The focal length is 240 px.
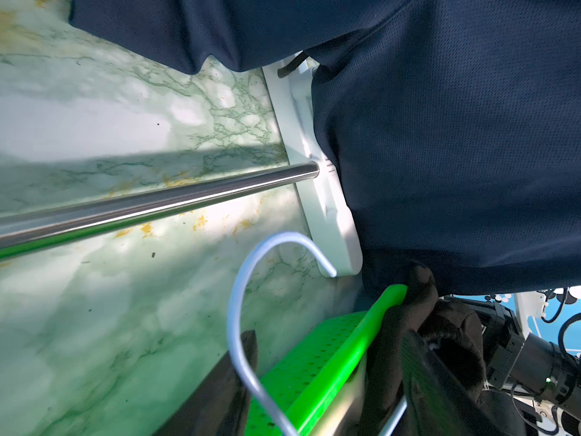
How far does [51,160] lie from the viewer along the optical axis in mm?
151

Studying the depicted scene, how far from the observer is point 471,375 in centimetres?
16.9

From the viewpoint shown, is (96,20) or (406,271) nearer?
(96,20)

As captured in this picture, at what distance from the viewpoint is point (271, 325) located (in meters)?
0.233

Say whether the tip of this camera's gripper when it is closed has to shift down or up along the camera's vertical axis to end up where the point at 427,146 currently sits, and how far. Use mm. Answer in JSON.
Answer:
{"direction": "up", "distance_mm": 98}

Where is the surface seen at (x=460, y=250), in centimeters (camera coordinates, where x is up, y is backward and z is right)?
(-3.0, -21.9, 16.7)

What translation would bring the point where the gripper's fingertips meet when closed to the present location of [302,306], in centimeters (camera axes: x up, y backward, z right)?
(-4.1, -16.7, 0.1)

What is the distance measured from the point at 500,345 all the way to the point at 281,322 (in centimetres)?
22.8

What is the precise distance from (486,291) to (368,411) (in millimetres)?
182

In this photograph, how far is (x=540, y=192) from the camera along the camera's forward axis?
15.5cm

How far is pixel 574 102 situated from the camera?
0.115 meters

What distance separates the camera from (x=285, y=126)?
26.9 centimetres

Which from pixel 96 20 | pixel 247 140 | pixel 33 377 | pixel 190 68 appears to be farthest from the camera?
pixel 247 140

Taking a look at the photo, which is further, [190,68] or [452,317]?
[190,68]

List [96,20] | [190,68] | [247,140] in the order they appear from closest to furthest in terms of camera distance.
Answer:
[96,20], [190,68], [247,140]

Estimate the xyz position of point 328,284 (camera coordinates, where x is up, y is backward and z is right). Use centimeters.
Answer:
(-7.5, -29.8, 4.9)

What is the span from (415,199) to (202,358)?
21.4 centimetres

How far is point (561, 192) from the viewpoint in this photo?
0.148m

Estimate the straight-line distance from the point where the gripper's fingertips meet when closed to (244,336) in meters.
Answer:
0.031

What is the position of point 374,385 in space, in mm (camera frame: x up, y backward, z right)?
(-93, -144, 51)

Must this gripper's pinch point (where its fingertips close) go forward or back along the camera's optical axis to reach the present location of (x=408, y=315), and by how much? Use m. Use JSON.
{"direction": "forward", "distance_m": 0.063}

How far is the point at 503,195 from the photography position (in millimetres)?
170

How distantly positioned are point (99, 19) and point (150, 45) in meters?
0.028

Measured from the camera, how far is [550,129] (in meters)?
0.127

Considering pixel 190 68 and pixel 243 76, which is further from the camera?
pixel 243 76

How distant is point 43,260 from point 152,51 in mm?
142

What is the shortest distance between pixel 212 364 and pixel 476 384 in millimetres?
193
